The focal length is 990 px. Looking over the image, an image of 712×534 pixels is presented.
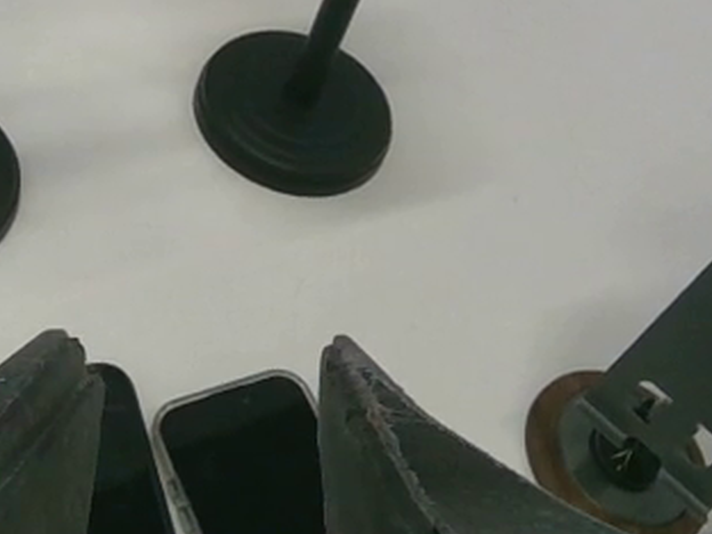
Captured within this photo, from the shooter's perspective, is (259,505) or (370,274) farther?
(370,274)

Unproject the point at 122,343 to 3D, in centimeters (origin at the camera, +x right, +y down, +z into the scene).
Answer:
(-10.6, 3.4, 43.9)

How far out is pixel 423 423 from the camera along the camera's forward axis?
0.351ft

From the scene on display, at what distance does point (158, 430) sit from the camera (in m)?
0.412

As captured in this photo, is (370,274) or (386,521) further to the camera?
(370,274)

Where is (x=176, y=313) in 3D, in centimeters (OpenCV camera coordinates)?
(-8.5, 2.2, 45.7)

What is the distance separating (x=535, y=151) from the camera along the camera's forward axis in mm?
605

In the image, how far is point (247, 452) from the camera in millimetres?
421

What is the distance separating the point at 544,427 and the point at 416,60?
0.812 feet

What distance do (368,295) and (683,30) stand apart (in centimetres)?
36.8

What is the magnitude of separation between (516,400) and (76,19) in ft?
1.031

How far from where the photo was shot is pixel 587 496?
0.470 metres

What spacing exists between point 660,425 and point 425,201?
0.179 meters

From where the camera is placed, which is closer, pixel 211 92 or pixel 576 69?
pixel 211 92

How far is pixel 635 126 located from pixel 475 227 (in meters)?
0.161

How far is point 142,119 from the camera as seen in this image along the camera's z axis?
516 millimetres

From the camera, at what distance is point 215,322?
0.462 m

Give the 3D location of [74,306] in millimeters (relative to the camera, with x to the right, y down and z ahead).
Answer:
(-129, 18, 440)

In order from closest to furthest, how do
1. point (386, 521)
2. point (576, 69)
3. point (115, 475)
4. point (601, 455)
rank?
point (386, 521)
point (115, 475)
point (601, 455)
point (576, 69)

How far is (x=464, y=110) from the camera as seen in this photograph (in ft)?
1.986

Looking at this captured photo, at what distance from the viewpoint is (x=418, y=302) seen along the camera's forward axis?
51.0cm

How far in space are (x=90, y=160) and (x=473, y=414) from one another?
0.226 metres

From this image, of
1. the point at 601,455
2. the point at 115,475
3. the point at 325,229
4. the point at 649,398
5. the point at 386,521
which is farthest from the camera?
the point at 325,229
